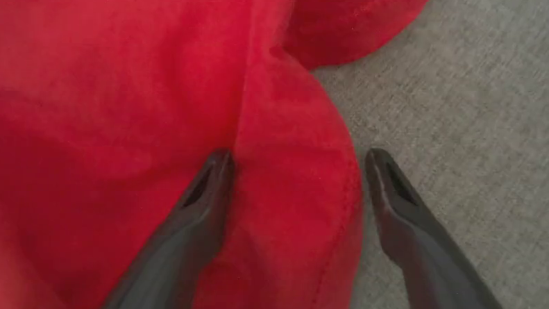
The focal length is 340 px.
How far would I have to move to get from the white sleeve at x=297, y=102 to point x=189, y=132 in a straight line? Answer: I can't tell, because I don't see any white sleeve.
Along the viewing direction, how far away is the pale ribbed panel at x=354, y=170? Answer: I can't spot any pale ribbed panel.
